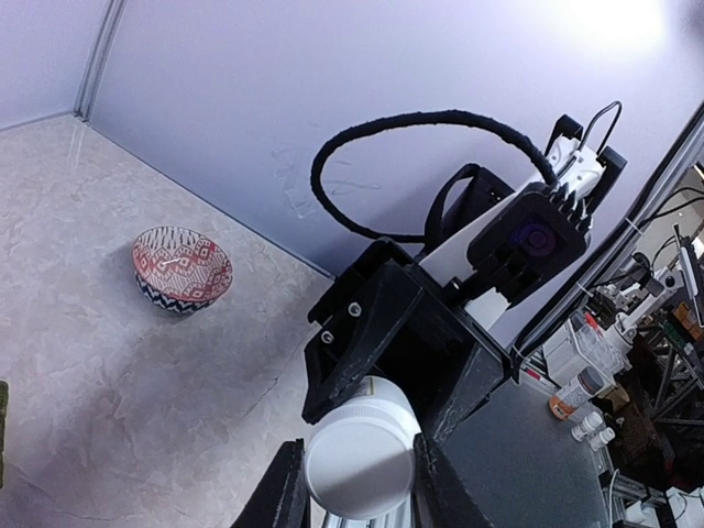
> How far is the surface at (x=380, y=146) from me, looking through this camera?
That's 60.6 cm.
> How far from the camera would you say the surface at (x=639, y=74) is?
Maybe 46.0 cm.
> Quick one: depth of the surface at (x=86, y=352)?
Close to 30.4 cm.
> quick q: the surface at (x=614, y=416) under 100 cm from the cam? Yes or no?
No.
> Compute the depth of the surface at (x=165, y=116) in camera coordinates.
Around 64.3 cm.
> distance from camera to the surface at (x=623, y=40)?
It's 44.3 cm away.
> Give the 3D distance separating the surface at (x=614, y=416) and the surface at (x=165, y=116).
I get 352.7 cm.
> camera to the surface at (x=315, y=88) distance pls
It's about 58.3 cm away.
